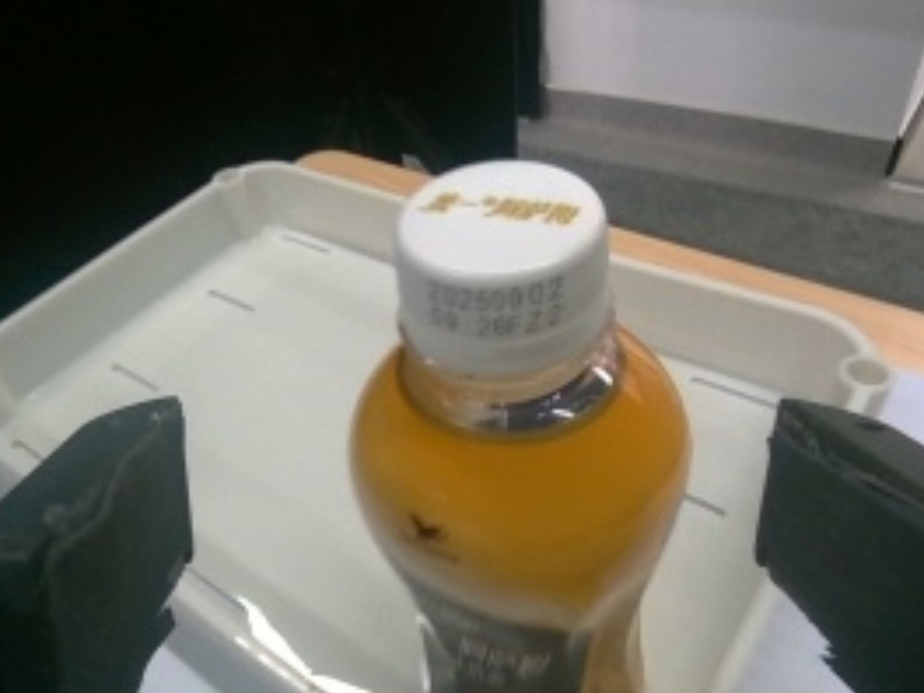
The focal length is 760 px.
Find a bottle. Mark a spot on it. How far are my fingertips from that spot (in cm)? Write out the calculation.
Where the fingertips would meet: at (468, 442), depth ≈ 11.2 cm
Bottle: at (519, 421), depth ≈ 11.4 cm
Ahead = object depth − fingertip depth = 11.4 − 11.2 = 0.2 cm
Right of the fingertips ≈ 0.8 cm
Down from the fingertips ≈ -0.3 cm
Straight-line distance = √(ahead² + right² + down²) = √(0.2² + 0.8² + (-0.3)²) = 0.9 cm
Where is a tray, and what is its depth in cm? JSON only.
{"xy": [225, 313], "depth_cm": 37.8}
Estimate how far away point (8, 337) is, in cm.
33.8
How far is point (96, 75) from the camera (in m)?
1.09
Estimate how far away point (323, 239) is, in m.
0.41
